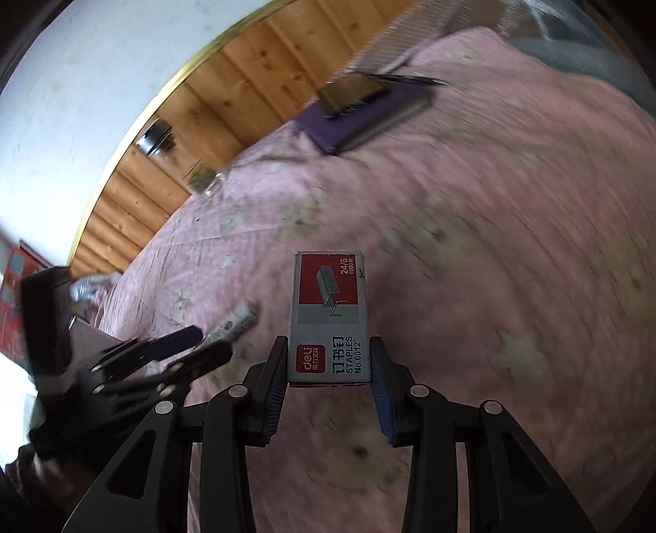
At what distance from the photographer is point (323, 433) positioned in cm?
11.5

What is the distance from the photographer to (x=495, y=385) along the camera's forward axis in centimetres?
8.5

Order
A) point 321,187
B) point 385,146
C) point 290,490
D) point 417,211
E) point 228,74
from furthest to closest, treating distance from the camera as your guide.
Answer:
point 228,74 → point 321,187 → point 385,146 → point 417,211 → point 290,490

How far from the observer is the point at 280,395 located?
0.295ft

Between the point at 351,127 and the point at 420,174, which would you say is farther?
the point at 351,127

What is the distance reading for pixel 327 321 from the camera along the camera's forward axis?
11.6 centimetres

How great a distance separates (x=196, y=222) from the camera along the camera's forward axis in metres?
0.381

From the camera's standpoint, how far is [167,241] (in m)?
0.446

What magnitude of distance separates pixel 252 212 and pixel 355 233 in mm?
152

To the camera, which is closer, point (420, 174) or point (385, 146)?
point (420, 174)

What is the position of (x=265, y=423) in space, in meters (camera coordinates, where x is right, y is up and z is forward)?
(-0.020, -0.046, 0.068)

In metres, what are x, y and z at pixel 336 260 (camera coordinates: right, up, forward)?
(0.005, 0.009, 0.133)

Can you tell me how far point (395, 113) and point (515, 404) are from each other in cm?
27.3

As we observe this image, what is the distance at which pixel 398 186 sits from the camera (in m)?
0.172

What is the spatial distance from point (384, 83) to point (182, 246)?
1.271ft

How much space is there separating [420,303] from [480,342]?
38 millimetres

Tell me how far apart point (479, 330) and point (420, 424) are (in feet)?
0.196

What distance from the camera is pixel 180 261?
33.8cm

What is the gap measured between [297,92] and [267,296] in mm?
394

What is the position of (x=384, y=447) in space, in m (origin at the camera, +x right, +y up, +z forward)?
(0.026, -0.079, 0.096)

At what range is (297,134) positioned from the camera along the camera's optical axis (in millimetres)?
332

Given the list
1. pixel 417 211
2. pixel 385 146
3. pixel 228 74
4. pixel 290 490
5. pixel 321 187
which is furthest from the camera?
pixel 228 74

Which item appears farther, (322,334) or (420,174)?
(420,174)
